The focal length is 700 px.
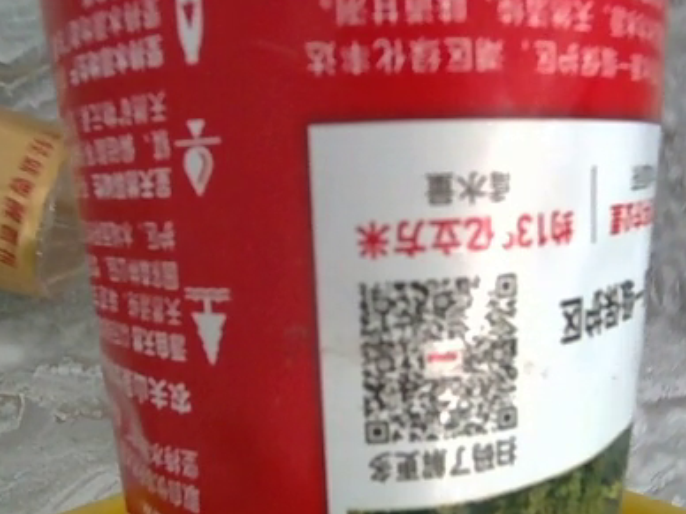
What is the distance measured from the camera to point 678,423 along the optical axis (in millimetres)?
308

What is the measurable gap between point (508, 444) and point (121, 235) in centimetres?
3.1

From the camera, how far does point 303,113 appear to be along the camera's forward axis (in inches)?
1.63

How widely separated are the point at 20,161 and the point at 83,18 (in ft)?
0.714

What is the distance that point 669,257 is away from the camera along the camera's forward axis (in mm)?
340

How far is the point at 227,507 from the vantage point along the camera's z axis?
4.8 centimetres

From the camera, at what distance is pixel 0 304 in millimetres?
289

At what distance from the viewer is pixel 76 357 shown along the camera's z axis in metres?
0.284

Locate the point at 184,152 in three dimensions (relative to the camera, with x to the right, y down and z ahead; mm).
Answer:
(-10, -7, 44)

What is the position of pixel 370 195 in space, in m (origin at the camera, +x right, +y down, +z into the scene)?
(0.002, -0.004, 0.042)

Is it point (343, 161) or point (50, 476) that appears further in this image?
point (50, 476)

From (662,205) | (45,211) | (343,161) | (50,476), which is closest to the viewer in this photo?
(343,161)

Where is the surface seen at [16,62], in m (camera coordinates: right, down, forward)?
(-0.153, -0.091, 0.332)

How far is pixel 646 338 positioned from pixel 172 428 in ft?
1.034

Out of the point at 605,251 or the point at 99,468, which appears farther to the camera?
the point at 99,468

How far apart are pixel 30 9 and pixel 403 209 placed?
0.360m

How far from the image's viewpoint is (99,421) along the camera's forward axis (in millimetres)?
277

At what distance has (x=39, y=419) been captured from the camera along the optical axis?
0.898ft

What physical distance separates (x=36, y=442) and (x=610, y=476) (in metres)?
0.262

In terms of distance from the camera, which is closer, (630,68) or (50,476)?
(630,68)

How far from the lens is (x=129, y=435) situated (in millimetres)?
56

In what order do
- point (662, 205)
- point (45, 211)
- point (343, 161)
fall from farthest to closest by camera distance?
point (662, 205) > point (45, 211) > point (343, 161)
